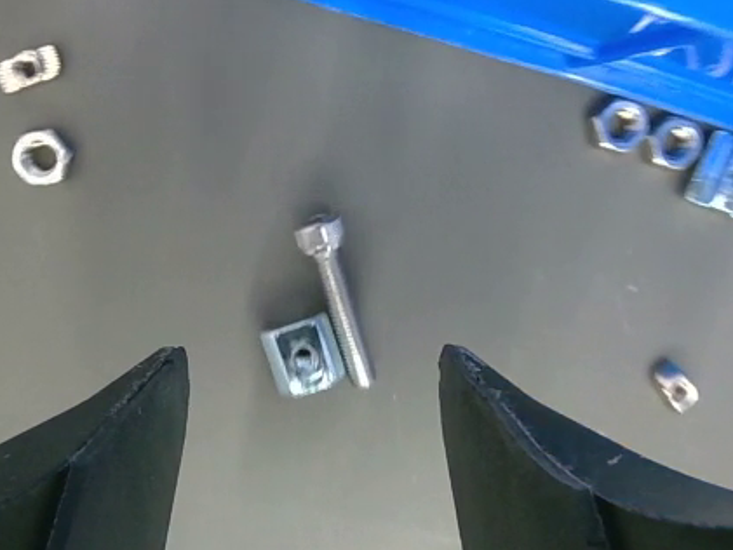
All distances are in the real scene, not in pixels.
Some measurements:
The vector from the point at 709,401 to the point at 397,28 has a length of 5.5 inches.
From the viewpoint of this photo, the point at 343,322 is 7.3 inches away.
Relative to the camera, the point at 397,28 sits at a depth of 6.8 inches.
